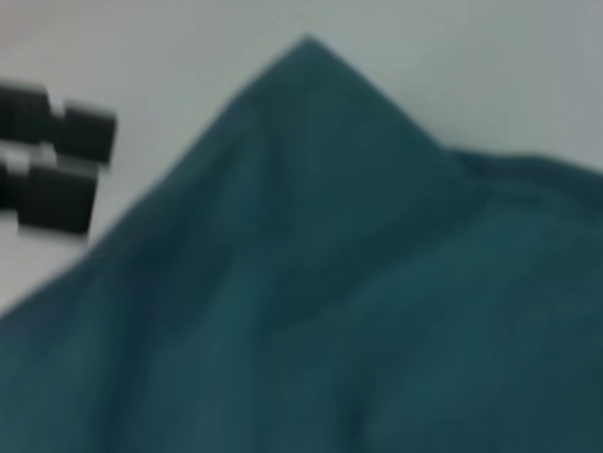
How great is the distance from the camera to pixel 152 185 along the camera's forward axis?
39.5 centimetres

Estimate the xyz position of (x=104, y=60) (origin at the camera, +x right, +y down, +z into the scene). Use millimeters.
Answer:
(-108, -91, 503)

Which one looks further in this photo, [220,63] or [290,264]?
[220,63]

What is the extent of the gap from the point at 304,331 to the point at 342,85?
0.12m

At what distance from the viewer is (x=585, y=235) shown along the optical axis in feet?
0.92

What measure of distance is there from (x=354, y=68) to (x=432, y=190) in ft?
0.35

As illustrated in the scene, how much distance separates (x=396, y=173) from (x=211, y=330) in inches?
3.38

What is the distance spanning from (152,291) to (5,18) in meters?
0.35

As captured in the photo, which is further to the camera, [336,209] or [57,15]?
[57,15]

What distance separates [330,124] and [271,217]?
0.05 m

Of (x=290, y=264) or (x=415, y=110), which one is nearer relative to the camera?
(x=290, y=264)

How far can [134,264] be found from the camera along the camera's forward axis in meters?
0.34

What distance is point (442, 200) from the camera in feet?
1.02

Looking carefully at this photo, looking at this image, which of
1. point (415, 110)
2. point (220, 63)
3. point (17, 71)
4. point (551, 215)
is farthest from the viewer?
point (17, 71)

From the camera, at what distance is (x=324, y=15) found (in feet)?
1.47

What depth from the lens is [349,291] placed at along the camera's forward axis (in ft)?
0.97

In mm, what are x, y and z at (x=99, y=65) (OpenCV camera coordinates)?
(-109, -88, 501)

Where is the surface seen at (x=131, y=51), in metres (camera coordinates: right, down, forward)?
(-0.092, -0.095, 0.499)

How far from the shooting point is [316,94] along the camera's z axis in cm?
36.8

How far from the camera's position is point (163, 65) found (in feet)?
1.55

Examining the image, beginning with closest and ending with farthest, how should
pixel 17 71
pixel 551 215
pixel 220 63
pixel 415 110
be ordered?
pixel 551 215, pixel 415 110, pixel 220 63, pixel 17 71

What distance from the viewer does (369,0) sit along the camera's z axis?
44.3 cm

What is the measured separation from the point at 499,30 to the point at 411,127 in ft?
0.24
